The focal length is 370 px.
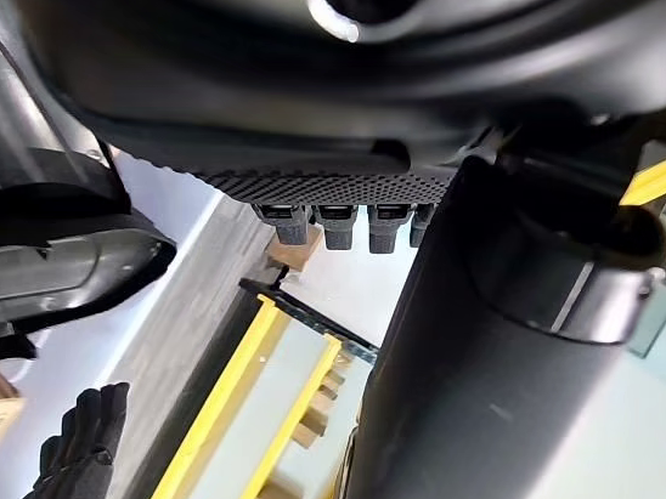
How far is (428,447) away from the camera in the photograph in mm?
69

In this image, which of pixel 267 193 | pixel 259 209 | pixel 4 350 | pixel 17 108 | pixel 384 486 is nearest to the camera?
pixel 384 486

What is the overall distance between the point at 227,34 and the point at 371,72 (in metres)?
0.021

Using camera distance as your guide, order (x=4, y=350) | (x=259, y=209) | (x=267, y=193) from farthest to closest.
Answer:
1. (x=4, y=350)
2. (x=259, y=209)
3. (x=267, y=193)

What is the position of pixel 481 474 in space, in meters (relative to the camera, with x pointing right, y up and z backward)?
(0.030, -0.046, -0.068)

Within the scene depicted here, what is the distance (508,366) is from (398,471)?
0.036 metres

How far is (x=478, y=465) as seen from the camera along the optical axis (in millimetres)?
67

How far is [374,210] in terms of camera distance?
0.490 ft

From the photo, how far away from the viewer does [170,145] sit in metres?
0.067

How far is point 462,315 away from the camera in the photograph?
0.061 m

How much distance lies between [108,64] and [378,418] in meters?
0.079

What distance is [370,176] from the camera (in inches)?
3.30

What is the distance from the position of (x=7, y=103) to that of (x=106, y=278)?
194mm

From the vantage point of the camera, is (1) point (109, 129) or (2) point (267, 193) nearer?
(1) point (109, 129)

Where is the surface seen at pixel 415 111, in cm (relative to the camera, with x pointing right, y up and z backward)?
(1.2, 2.0, -5.5)

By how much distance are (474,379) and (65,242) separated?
0.408m

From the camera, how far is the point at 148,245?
1.480 ft

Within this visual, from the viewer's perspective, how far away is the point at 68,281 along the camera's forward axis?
1.274 ft

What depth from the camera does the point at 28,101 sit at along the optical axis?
30.4 centimetres

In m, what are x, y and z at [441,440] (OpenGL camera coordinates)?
(0.022, -0.038, -0.068)

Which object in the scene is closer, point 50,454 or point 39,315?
point 50,454

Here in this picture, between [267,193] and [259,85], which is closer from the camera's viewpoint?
[259,85]
